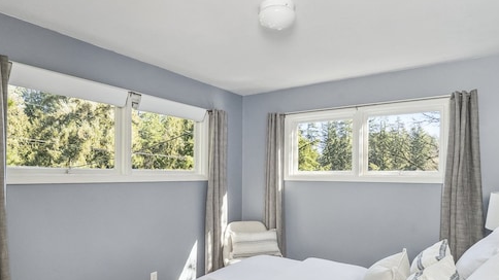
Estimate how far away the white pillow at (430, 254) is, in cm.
170.2
